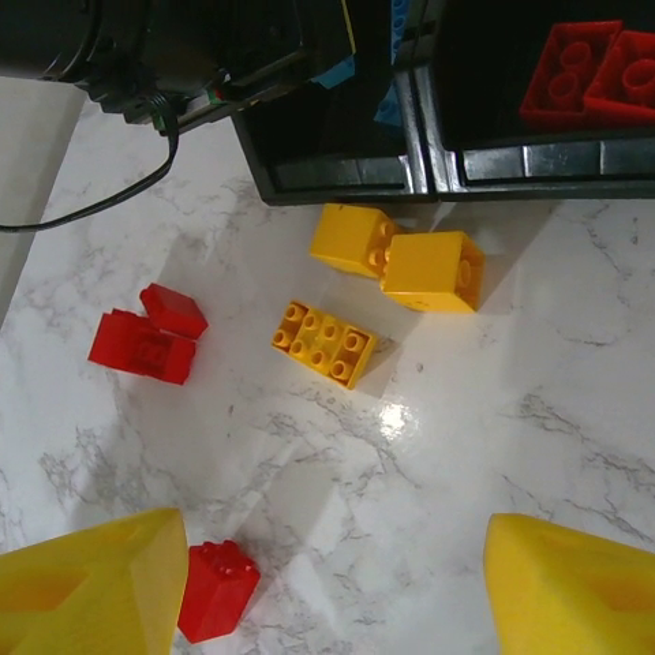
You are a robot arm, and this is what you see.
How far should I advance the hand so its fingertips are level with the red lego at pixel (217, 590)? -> 12.8 centimeters along the approach axis.
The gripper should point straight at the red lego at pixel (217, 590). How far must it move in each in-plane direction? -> Shift it 6.2 centimeters to the left and 16.9 centimeters down.
